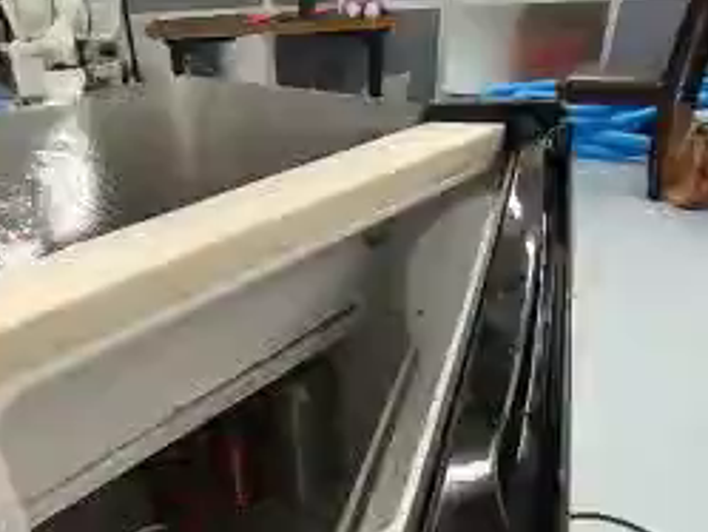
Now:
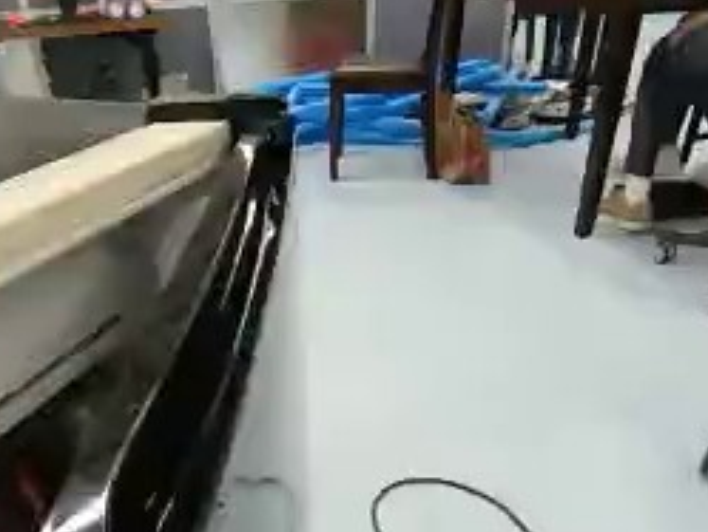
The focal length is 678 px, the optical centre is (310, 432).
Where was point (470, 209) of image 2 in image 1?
[697, 237]
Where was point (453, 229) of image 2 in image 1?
[675, 257]
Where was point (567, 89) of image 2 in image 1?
out of view
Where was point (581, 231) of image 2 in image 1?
out of view
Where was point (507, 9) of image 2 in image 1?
out of view
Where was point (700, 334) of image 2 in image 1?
out of view
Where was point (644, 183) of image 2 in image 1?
out of view
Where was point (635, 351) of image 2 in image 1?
out of view
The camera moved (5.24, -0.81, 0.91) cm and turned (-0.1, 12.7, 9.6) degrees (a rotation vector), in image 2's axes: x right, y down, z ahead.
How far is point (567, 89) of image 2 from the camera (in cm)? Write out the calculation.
Match in image 1: out of view, so can't triangulate
Depth ≈ 352.9 cm
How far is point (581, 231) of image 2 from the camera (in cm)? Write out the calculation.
Match in image 1: out of view, so can't triangulate
Depth ≈ 240.5 cm
